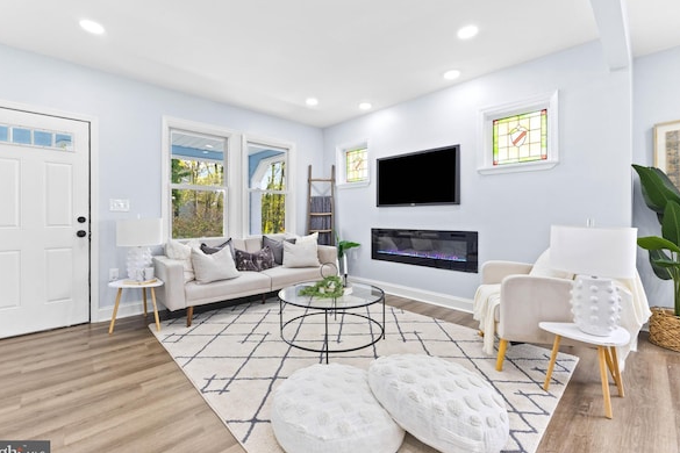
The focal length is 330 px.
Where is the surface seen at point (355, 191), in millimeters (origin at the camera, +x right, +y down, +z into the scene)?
(232, -552, 5010)

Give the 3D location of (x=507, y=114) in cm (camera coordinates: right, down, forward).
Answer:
(178, -120, 344)

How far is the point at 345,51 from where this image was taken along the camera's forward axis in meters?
3.03

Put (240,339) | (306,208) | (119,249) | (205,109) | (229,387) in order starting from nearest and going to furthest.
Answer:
1. (229,387)
2. (240,339)
3. (119,249)
4. (205,109)
5. (306,208)

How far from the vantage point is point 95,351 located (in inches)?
104

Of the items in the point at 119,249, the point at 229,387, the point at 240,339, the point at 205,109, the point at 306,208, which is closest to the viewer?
the point at 229,387

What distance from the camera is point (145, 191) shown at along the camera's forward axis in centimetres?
365

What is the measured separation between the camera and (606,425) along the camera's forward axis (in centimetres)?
168

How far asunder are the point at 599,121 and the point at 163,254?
4.56 metres

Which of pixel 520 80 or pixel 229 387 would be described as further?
pixel 520 80

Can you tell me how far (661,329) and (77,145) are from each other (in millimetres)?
5530

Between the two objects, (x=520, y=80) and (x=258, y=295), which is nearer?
(x=520, y=80)

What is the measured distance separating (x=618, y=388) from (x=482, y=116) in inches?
105

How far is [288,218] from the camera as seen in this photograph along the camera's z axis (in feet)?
16.8

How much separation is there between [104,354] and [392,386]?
2.33m

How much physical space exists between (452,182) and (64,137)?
4.07 meters

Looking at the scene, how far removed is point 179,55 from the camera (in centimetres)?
305

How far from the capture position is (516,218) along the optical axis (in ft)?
10.9

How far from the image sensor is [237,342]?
2.79 metres

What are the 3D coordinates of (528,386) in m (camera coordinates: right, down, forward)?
(1.18, 1.00, 2.06)

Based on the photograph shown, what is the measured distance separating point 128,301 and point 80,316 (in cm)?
41

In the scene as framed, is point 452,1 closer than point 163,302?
Yes

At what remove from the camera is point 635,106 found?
3.05 metres
